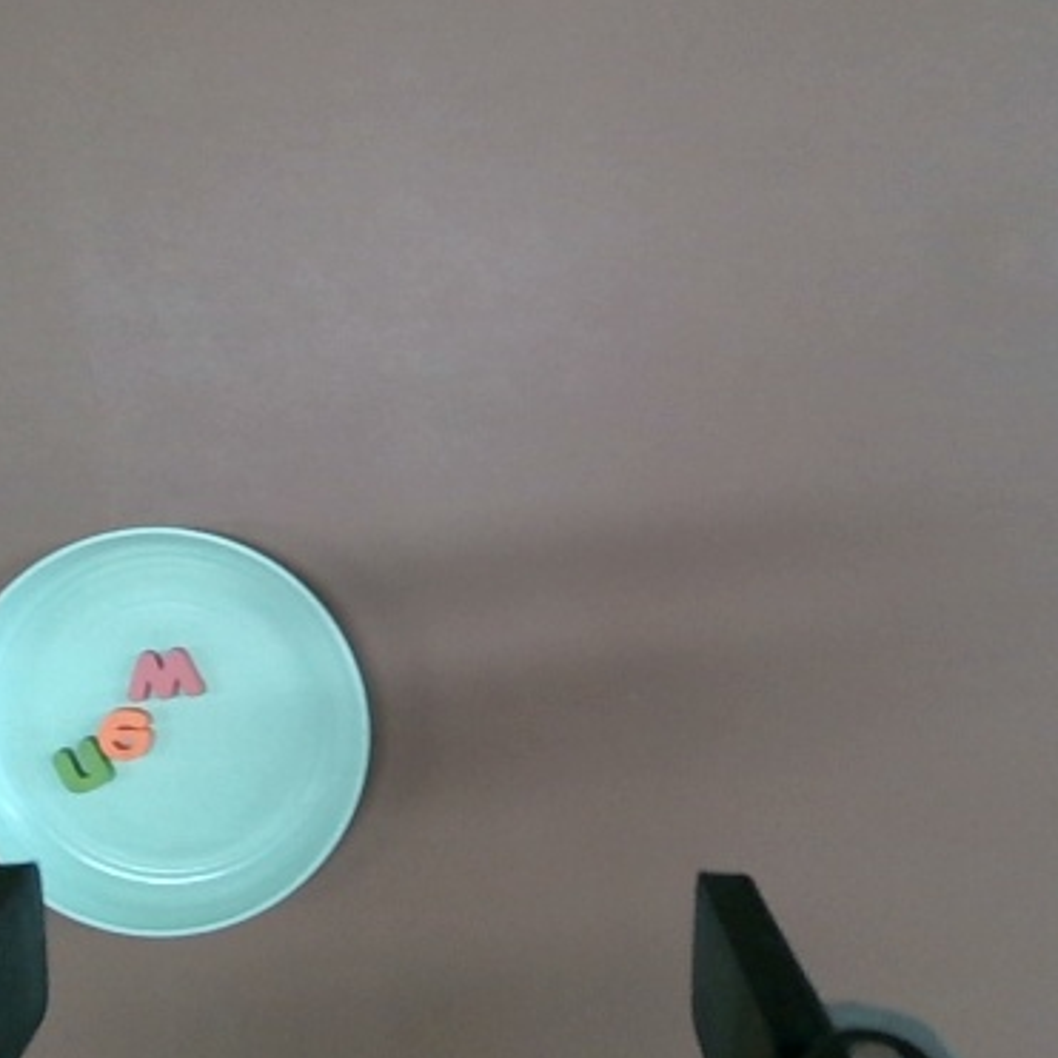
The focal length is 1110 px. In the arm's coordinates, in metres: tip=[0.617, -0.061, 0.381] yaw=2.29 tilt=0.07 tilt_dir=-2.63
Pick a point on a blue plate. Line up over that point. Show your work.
Blue plate: pixel (201, 831)
Spot straight below the gripper: (412, 577)
Gap right in the picture ≈ -0.107 m
Gap up in the picture ≈ -0.125 m
Picture right, in the arm's axes = (cos(yaw), sin(yaw)) = (cos(2.29), sin(2.29)) = (-0.659, 0.752)
Picture up, in the arm's axes = (-sin(yaw), cos(yaw)) = (-0.752, -0.659)
Move = gap right × picture right + gap up × picture up = -0.107 × (-0.659, 0.752) + (-0.125) × (-0.752, -0.659) = (0.165, 0.002) m
Target = tip + move = (0.617, -0.061) + (0.165, 0.002) = (0.782, -0.059) m
Distance to move = √(0.165² + 0.002²) = 0.165 m
Lined up before moving (within 0.02 m)? 0.165 ≥ 0.02, so no
